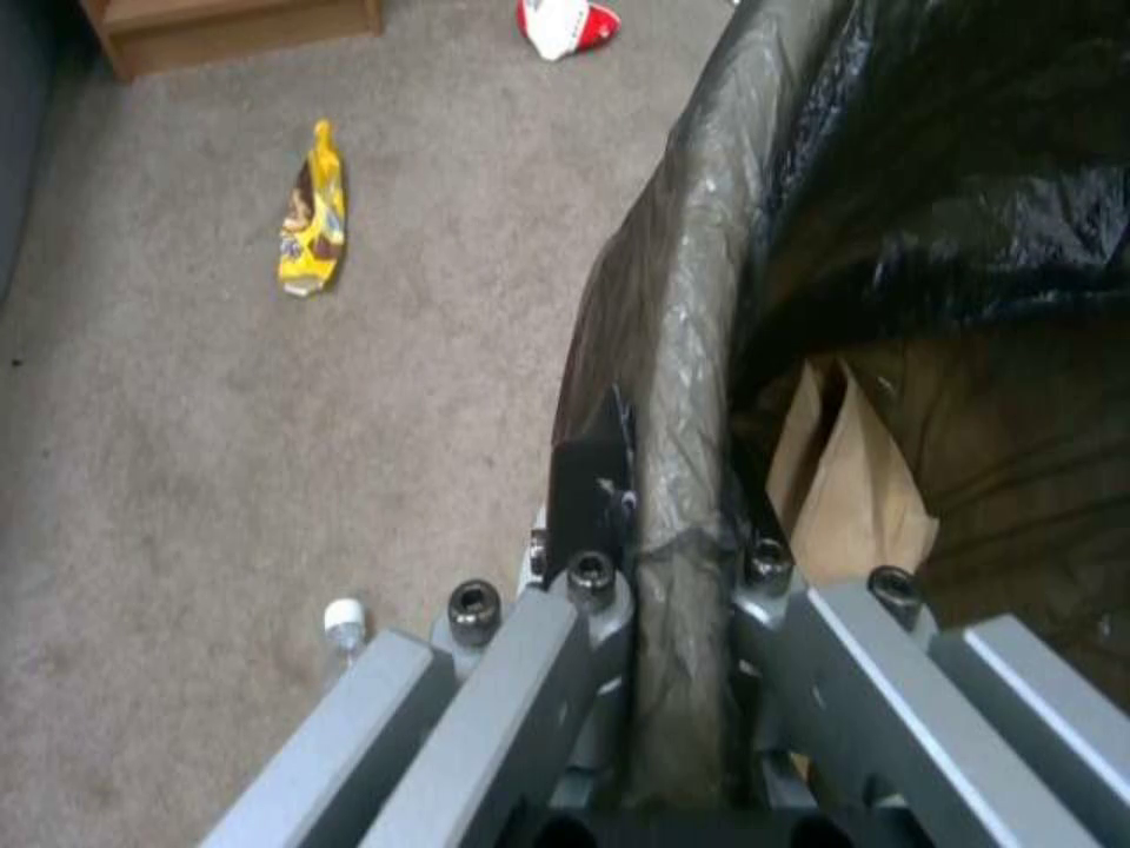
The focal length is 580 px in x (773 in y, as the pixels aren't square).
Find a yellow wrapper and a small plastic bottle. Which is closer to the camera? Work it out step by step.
Yellow wrapper: at (312, 237), depth ≈ 68.8 cm
Small plastic bottle: at (343, 620), depth ≈ 49.9 cm
Depths: 49.9 < 68.8
Closer to the camera: small plastic bottle
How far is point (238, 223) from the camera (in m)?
0.74
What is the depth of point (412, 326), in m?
0.66
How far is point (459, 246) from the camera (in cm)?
71.1
